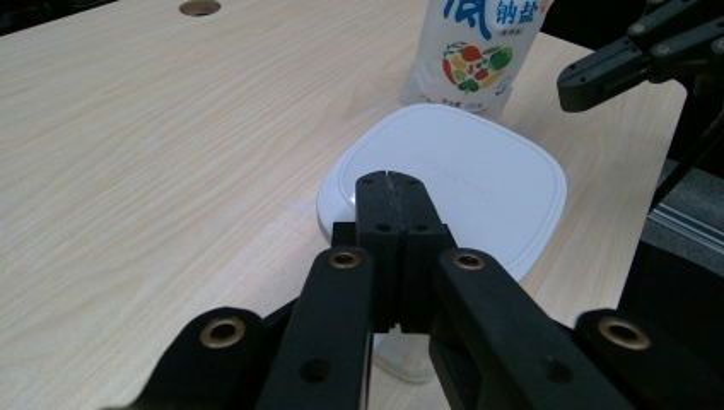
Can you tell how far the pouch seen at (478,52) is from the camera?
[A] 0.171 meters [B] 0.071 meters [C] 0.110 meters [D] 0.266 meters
[D] 0.266 meters
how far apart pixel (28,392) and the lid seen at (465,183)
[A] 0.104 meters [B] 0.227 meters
[B] 0.227 meters
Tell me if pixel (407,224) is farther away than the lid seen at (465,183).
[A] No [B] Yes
[A] No
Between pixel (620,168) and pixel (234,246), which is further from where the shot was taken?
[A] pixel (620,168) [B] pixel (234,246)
[A] pixel (620,168)
